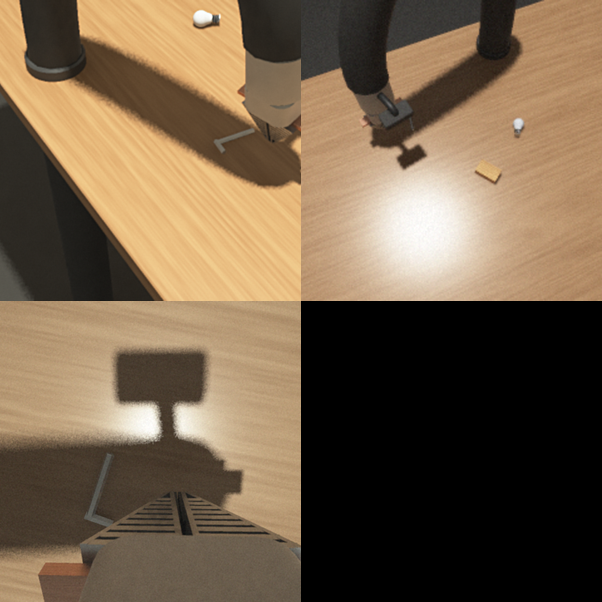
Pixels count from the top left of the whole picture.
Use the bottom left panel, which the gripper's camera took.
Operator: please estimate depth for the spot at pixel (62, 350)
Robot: 14.9 centimetres.
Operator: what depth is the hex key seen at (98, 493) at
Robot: Maybe 16.2 centimetres.
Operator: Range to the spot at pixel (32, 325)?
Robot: That's 14.7 centimetres.
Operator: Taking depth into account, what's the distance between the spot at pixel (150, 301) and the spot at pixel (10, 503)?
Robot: Roughly 18.6 centimetres.
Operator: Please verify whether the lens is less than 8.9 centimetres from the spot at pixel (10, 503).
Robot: nope
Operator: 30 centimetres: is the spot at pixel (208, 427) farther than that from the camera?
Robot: nope
